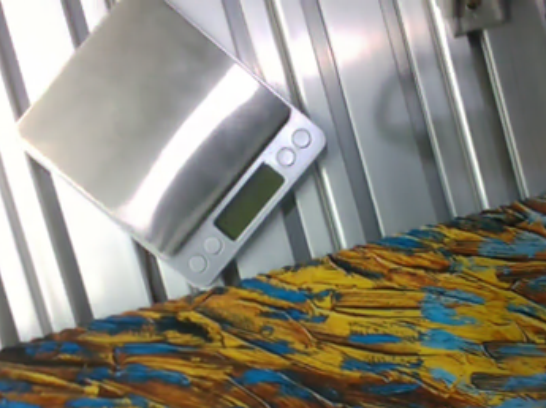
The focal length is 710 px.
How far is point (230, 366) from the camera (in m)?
0.38
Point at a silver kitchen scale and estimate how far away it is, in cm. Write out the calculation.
Pixel: (157, 125)
Endpoints: (73, 57), (267, 215)
Span in pixels = √((267 − 73)² + (215 − 57)²) = 250 px
Physical span ≈ 12.2 cm
Depth = focal length × physical span / span in pixels = 710 × 12.2 / 250 = 34.6 cm
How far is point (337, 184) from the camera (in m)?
0.38
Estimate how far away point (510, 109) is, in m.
0.38
